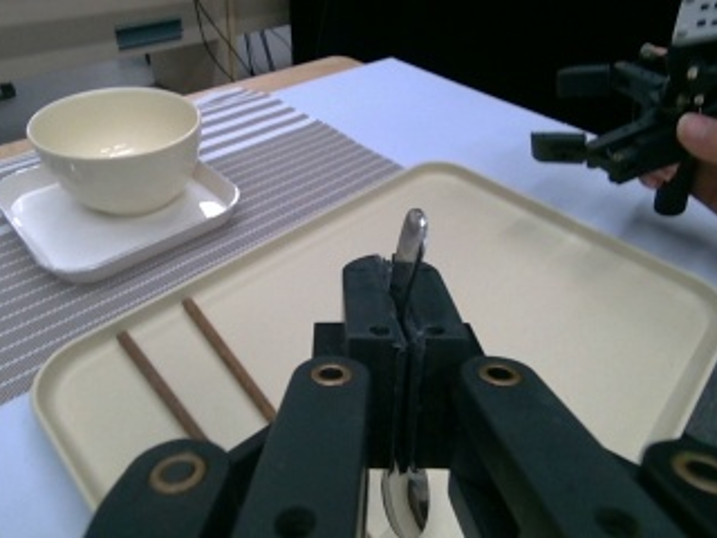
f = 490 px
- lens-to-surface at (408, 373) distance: 8 cm
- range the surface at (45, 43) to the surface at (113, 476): 144 cm
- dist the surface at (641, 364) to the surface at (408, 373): 28 cm
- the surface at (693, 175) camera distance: 37 cm
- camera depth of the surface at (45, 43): 125 cm
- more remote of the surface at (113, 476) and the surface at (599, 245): the surface at (599, 245)
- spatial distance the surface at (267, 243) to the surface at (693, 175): 32 cm
